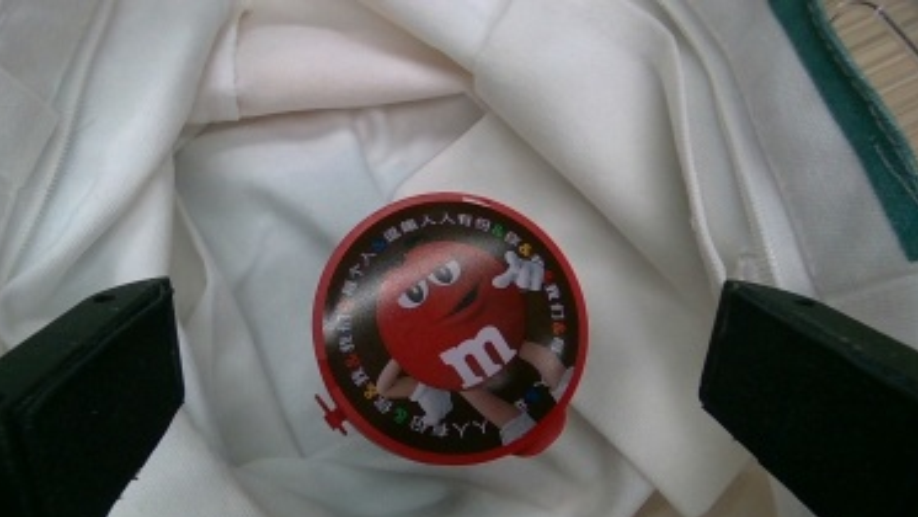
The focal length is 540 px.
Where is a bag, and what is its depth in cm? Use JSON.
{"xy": [158, 139], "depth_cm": 16.8}
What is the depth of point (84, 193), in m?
0.16
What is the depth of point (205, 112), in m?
0.20
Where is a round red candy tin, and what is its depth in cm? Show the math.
Location: (451, 323)
Edge pixels: (313, 328), (586, 328)
Size in the image = 586 - 313 = 273 px
Actual size ≈ 6.3 cm
Distance from the camera = focal length · actual size / size in the image = 540 · 6.3 / 273 = 12.5 cm
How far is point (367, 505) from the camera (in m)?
0.17
